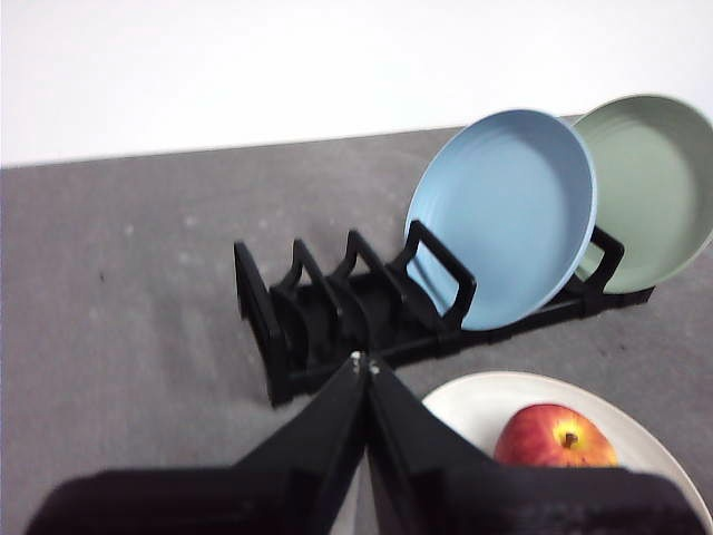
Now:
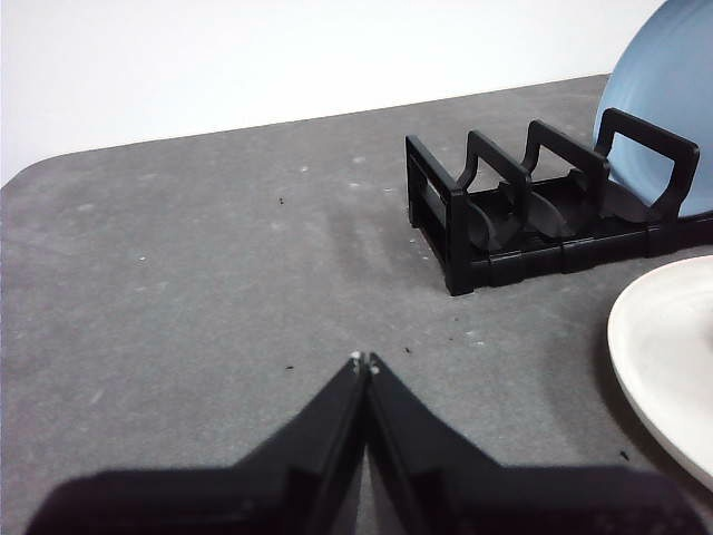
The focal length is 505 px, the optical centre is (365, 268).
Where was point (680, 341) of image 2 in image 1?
hidden
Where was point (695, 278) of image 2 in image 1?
[466, 393]
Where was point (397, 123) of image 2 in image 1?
[233, 172]
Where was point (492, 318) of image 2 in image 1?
hidden
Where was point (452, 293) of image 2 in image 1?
[273, 403]
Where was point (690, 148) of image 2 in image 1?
[469, 280]
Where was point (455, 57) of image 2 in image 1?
[293, 106]
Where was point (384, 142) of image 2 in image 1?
[219, 198]
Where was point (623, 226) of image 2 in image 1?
[419, 334]
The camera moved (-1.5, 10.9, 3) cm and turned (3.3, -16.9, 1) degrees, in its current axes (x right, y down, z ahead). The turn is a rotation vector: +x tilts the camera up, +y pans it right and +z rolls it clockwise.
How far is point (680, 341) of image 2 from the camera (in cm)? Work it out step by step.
In image 1: hidden, so can't triangulate
Depth ≈ 29.0 cm
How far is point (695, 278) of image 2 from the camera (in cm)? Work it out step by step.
In image 1: (466, 393)
Lens distortion: small
Without the rotation = (466, 393) rotated by (-3.3, 16.9, -1) degrees = (642, 437)
Parallax in y = 437 - 278 = 159 px
Pixels from centre = 437 - 268 = 169 px
Depth = (focal length × move down - pixels from centre × move ahead) / parallax = (505 × 10.9 - 169 × 3) / 159 = (5504.5 - 507) / 159 = 4997.5 / 159 = 31.4 cm
